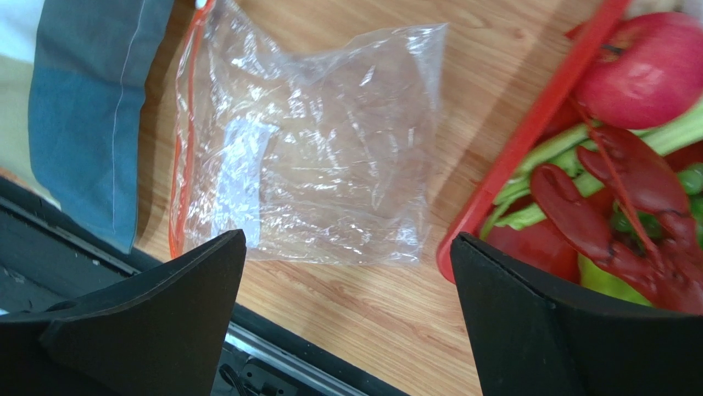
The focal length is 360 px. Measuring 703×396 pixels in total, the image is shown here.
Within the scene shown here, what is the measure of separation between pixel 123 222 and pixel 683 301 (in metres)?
0.473

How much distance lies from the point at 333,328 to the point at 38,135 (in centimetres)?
31.9

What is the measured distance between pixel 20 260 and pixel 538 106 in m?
0.563

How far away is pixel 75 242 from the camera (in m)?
0.411

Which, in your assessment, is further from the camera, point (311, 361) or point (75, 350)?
point (311, 361)

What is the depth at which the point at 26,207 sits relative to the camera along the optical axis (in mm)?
413

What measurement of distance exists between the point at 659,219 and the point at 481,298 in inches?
9.31

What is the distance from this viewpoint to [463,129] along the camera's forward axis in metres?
0.332

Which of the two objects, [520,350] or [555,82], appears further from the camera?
[555,82]

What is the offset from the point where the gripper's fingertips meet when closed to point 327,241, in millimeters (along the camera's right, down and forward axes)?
(-20, 29, 218)

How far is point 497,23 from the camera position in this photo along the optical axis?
0.311 m

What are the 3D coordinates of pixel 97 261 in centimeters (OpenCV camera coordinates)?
(-28.8, 7.5, 40.5)

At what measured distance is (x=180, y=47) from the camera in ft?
1.140

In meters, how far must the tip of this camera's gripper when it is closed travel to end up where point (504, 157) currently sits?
0.164

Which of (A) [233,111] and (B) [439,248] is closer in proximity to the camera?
(B) [439,248]

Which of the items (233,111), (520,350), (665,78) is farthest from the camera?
(233,111)

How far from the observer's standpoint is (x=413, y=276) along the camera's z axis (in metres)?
0.364

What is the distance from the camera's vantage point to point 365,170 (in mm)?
349

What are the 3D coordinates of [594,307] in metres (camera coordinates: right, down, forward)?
(0.048, 0.021, 0.068)

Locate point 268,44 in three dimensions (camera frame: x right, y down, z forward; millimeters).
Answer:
(-75, -146, 338)

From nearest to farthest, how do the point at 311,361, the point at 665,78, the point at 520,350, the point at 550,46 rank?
the point at 520,350
the point at 665,78
the point at 550,46
the point at 311,361

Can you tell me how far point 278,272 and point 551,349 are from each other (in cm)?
33.2

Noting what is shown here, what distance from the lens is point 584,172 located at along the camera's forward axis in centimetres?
29.6

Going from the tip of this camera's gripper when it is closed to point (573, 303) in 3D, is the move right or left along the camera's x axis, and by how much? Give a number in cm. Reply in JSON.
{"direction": "right", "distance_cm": 4.7}

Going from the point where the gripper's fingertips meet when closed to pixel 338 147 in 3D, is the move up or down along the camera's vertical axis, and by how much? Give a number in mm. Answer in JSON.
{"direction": "up", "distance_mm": 65}

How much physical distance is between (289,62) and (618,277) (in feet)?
1.084

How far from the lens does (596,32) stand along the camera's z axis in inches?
9.22
